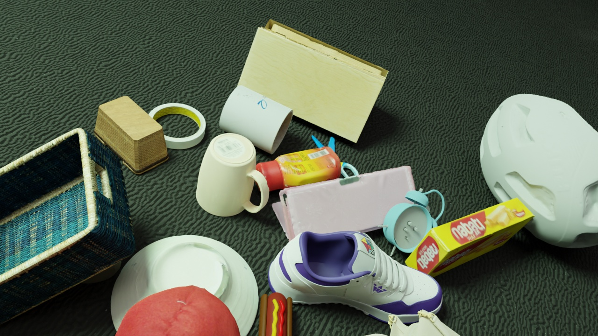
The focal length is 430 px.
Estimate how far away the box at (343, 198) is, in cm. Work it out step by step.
Edges: (275, 215), (415, 188)
Real size ≈ 22.5 cm
Apparent size = sqrt((415 - 275)^2 + (215 - 188)^2) = 143 px
Depth = focal length * real size / apparent size = 430 * 22.5 / 143 = 67.7 cm
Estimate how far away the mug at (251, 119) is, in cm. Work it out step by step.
Edges: (225, 102), (286, 133)
Real size ≈ 11.8 cm
Apparent size = sqrt((286 - 225)^2 + (133 - 102)^2) = 68 px
Depth = focal length * real size / apparent size = 430 * 11.8 / 68 = 74.6 cm
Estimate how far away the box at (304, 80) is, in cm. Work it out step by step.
Edges: (249, 51), (373, 107)
Real size ≈ 26.2 cm
Apparent size = sqrt((373 - 249)^2 + (107 - 51)^2) = 136 px
Depth = focal length * real size / apparent size = 430 * 26.2 / 136 = 82.8 cm
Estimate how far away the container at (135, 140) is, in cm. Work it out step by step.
Edges: (102, 103), (162, 163)
Real size ≈ 12.7 cm
Apparent size = sqrt((162 - 102)^2 + (163 - 103)^2) = 85 px
Depth = focal length * real size / apparent size = 430 * 12.7 / 85 = 64.2 cm
